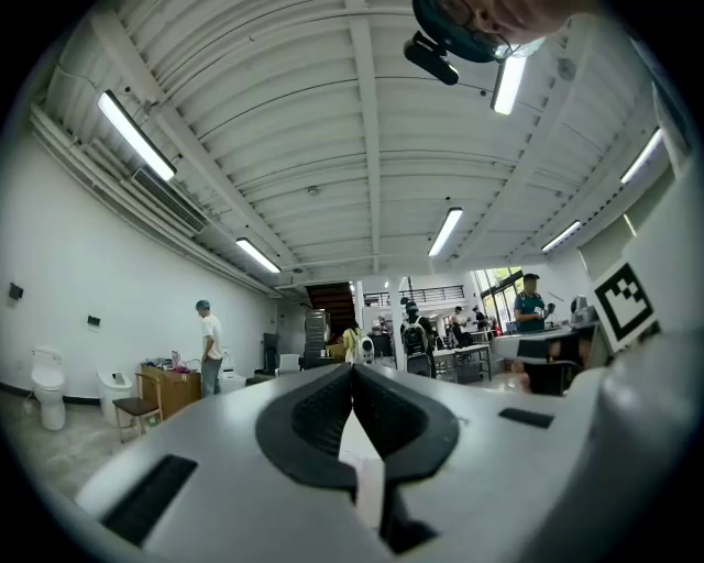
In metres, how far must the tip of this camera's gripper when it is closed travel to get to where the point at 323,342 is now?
4.082

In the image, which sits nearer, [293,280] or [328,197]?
[328,197]

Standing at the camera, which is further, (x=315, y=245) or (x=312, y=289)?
(x=312, y=289)

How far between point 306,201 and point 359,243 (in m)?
1.356

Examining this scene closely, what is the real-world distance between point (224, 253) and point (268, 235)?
1455 millimetres

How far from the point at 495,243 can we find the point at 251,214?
4.897 metres

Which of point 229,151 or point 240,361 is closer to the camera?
point 229,151

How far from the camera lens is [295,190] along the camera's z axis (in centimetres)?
189.1

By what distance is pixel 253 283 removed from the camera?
3711mm

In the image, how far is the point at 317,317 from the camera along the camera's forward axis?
414.5 centimetres

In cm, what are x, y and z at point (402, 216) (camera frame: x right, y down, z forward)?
(81.0, -101.4, 243.4)

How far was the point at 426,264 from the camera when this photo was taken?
4014 mm

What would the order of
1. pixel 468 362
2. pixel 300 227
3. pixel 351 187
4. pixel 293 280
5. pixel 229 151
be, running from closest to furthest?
pixel 229 151
pixel 351 187
pixel 300 227
pixel 468 362
pixel 293 280

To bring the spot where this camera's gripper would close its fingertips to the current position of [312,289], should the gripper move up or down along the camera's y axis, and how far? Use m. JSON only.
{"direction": "down", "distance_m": 0.206}

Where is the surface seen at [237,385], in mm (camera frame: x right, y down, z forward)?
(-2213, 2054, 2567)

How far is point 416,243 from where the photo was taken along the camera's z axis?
3.188 meters

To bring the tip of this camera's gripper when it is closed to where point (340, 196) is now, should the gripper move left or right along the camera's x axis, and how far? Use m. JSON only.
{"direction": "left", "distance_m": 0.134}

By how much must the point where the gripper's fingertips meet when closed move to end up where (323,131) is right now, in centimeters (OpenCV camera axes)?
(-25.5, -146.9, 113.7)

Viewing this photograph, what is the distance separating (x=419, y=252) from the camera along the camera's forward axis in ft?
11.325

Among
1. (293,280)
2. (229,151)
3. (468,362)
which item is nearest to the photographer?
(229,151)

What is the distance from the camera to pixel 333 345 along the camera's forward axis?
11.643 ft

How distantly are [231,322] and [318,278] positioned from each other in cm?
235.7

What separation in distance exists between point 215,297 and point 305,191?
2.891m

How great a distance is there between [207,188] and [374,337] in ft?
13.645

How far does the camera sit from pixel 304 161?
1.530 m

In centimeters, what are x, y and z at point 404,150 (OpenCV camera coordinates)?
(56.9, -137.8, 143.6)

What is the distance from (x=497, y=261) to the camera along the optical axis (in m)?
3.740
